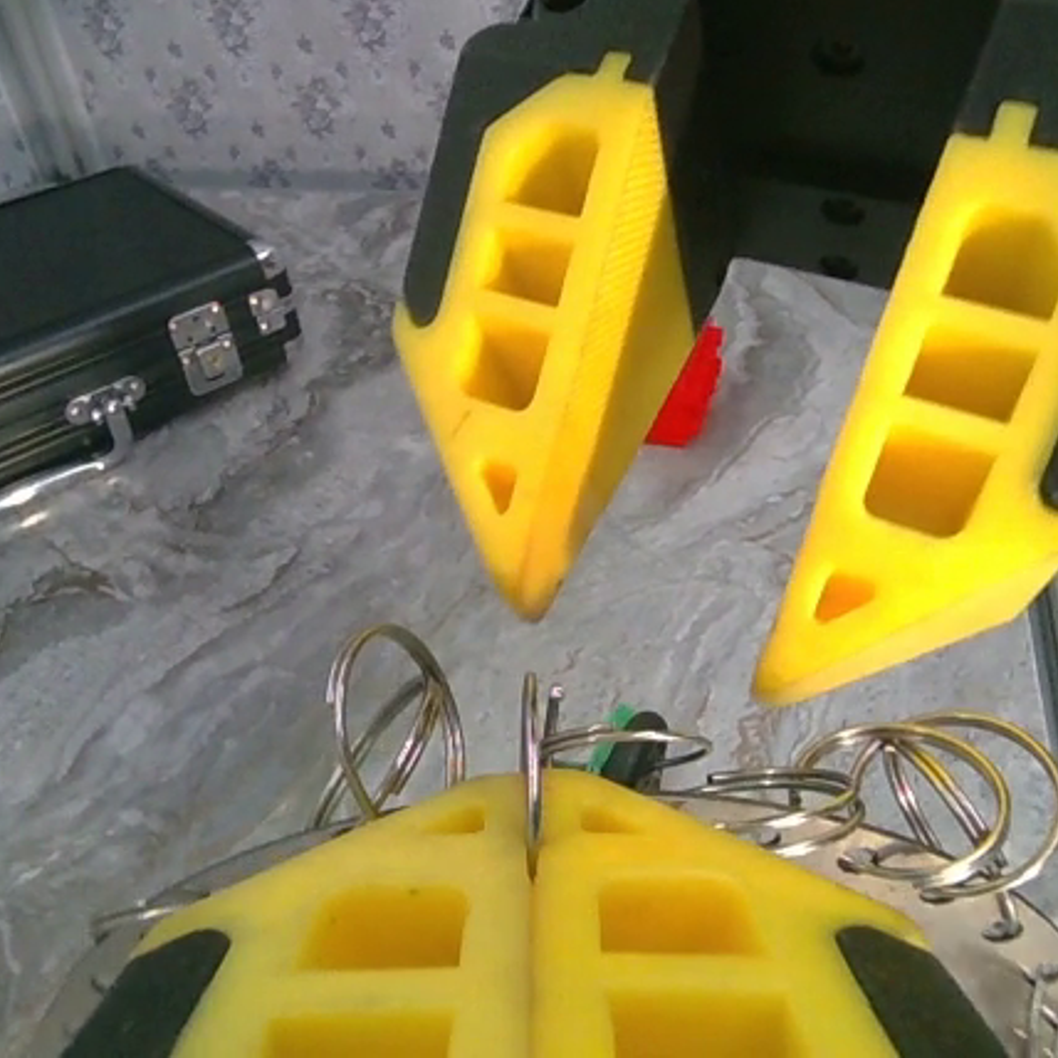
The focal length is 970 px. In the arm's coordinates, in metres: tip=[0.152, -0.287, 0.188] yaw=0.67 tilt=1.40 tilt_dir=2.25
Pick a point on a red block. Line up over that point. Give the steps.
Red block: pixel (683, 416)
Going straight down, the gripper lands: below the image
Offset right in the image ≈ 0.055 m
Offset up in the image ≈ 0.293 m
Image right, in the arm's axes = (cos(yaw), sin(yaw)) = (cos(0.67), sin(0.67)) = (0.784, 0.621)
Image up, in the arm's axes = (-sin(yaw), cos(yaw)) = (-0.621, 0.784)
Move = offset right × image right + offset up × image up = 0.055 × (0.784, 0.621) + 0.293 × (-0.621, 0.784) = (-0.139, 0.264) m
Goal = tip + move = (0.152, -0.287) + (-0.139, 0.264) = (0.013, -0.023) m
Distance to move = √((-0.139)² + 0.264²) = 0.298 m
Already lined up (within 0.02 m)? 0.298 ≥ 0.02, so no
